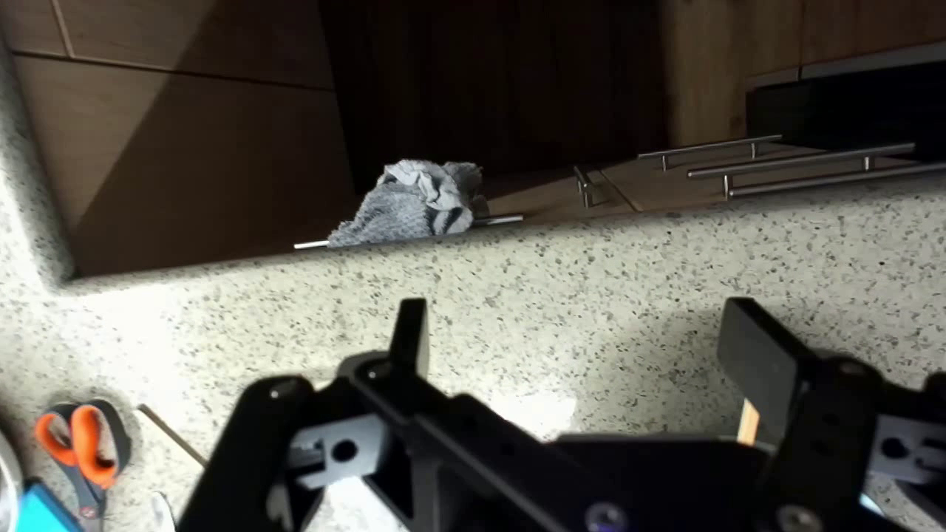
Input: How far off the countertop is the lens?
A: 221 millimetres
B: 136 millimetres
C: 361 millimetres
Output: C
